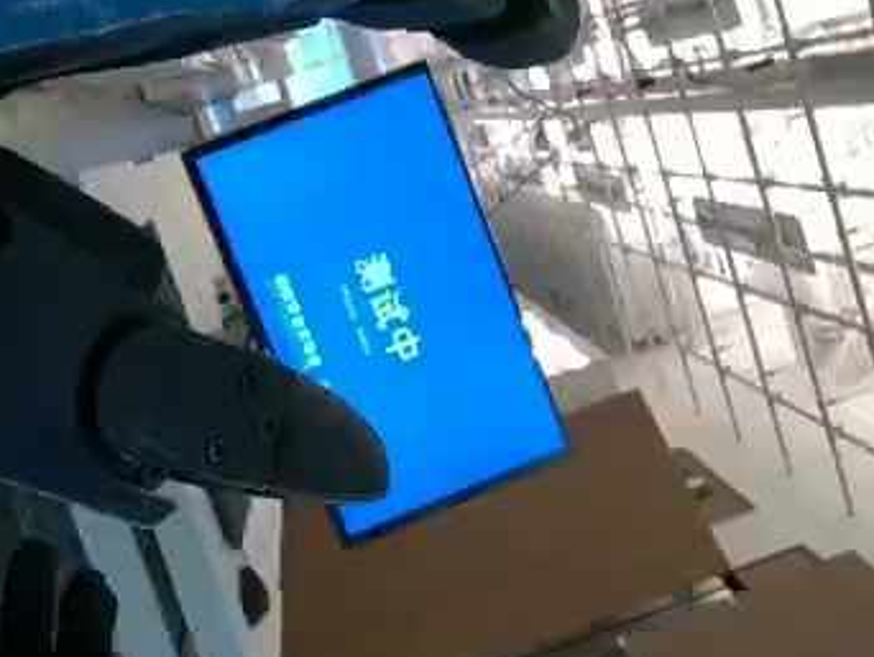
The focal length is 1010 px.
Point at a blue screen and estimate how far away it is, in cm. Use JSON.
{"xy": [374, 297], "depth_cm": 142.4}
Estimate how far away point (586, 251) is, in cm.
588.3
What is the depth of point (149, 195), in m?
1.473
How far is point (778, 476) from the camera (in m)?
4.737
